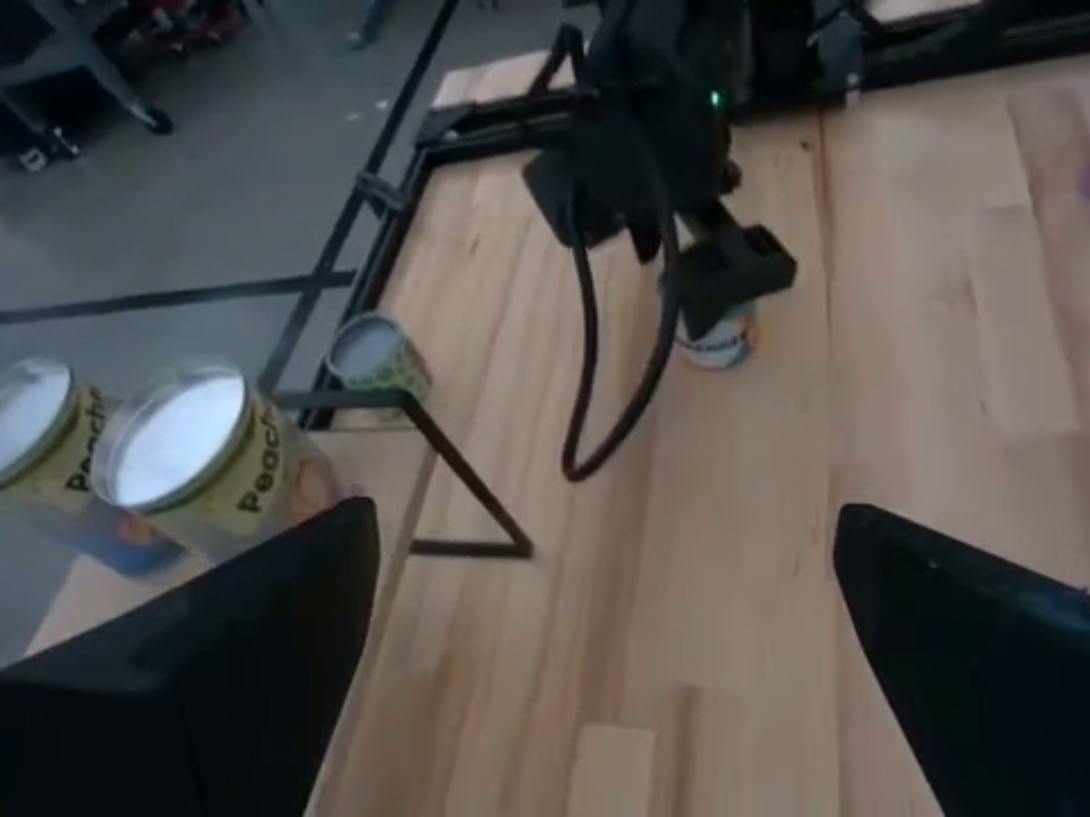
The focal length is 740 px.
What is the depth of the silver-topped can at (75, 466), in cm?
31.6
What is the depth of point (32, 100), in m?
3.531
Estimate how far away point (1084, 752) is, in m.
0.065
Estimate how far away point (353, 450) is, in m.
0.370
